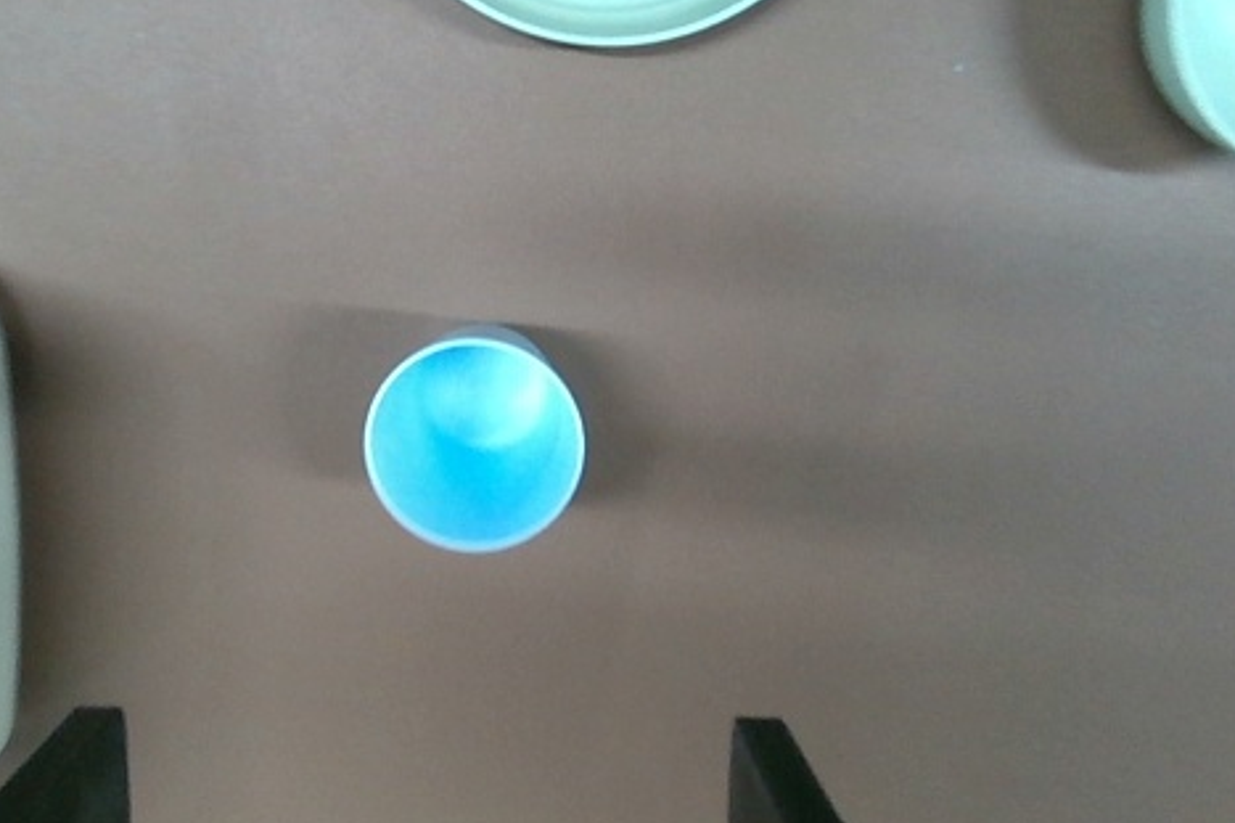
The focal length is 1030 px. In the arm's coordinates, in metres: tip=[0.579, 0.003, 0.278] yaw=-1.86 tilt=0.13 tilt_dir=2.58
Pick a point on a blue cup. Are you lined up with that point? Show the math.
Blue cup: at (472, 432)
Going straight down, the gripper lands at: (492, 396)
Gap right in the image: about -0.009 m
Gap up in the image: about -0.016 m
Image right, in the arm's axes = (cos(yaw), sin(yaw)) = (cos(-1.86), sin(-1.86)) = (-0.285, -0.958)
Image up, in the arm's axes = (-sin(yaw), cos(yaw)) = (0.958, -0.285)
Move = gap right * image right + gap up * image up = -0.009 * (-0.285, -0.958) + (-0.016) * (0.958, -0.285) = (-0.013, 0.013) m
Target = tip + move = (0.579, 0.003) + (-0.013, 0.013) = (0.566, 0.016) m
Length of the move = sqrt((-0.013)^2 + 0.013^2) = 0.018 m
Lined up (within 0.02 m)? 0.018 < 0.02, so yes
